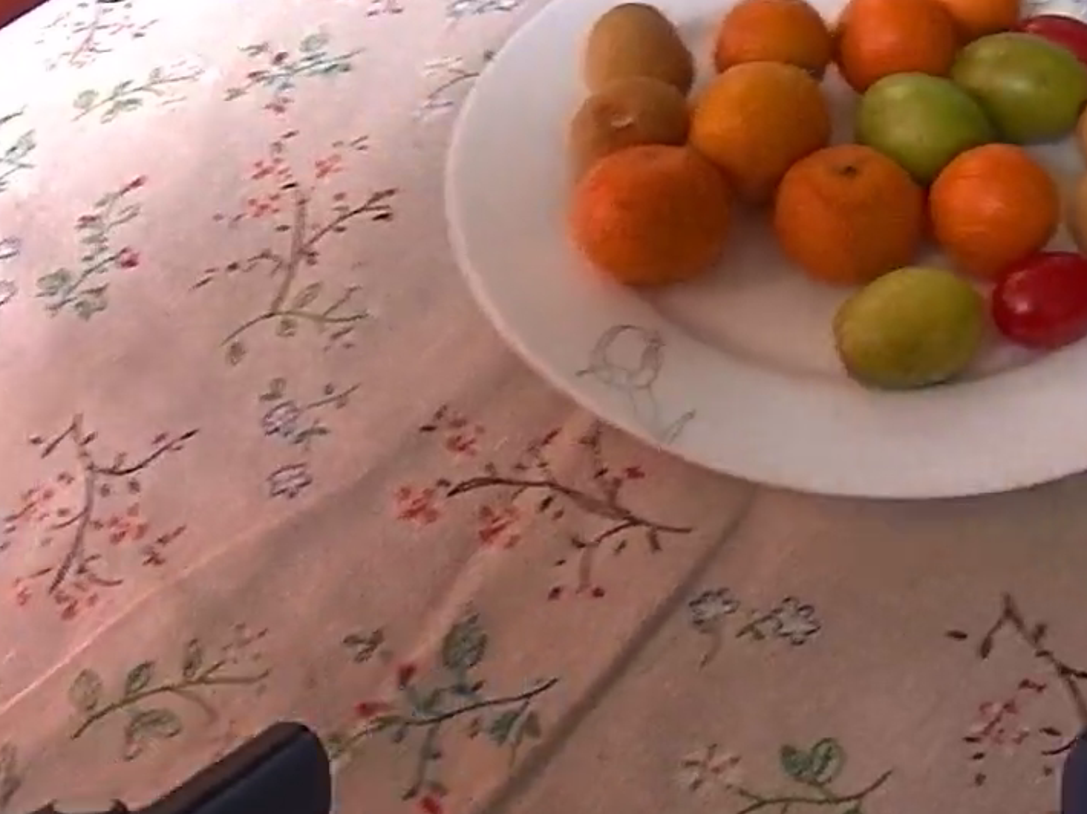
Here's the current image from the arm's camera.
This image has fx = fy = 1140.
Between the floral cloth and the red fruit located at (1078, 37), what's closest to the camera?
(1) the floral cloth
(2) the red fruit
(1) the floral cloth
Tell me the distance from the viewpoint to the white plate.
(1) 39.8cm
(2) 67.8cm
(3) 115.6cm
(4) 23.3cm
(4) 23.3cm
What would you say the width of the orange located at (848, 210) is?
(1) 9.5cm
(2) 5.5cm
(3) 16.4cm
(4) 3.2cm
(4) 3.2cm
